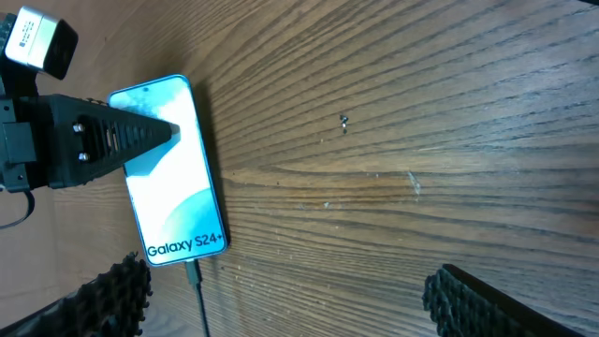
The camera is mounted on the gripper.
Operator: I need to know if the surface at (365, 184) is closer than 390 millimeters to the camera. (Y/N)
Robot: Y
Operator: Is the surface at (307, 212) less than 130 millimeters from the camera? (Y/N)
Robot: N
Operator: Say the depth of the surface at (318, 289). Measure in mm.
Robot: 207
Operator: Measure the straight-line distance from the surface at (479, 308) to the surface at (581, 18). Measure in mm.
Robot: 121
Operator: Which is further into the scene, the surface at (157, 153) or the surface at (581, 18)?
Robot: surface at (157, 153)
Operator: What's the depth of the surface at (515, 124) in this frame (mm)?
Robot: 132
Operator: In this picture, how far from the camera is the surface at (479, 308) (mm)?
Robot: 74
